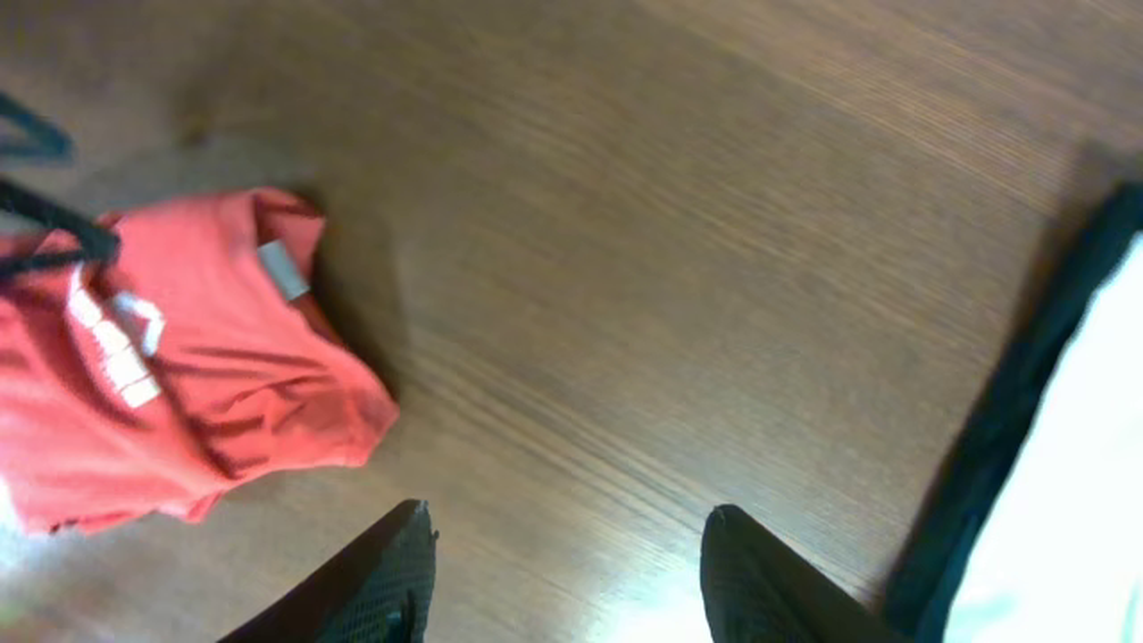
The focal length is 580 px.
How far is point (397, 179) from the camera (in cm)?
35.9
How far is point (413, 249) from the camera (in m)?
0.36
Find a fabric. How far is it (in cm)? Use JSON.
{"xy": [184, 384], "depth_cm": 32.2}
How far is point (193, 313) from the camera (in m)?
0.32
